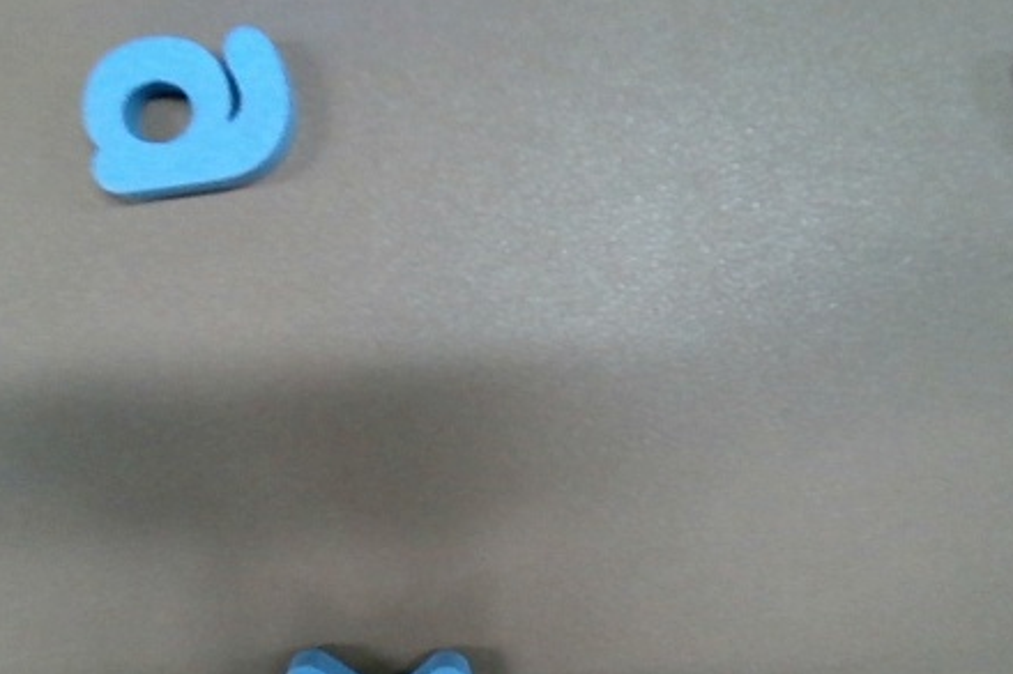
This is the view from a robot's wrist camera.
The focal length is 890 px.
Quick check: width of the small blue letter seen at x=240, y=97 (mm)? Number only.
33

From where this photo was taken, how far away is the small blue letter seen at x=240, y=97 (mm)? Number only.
144

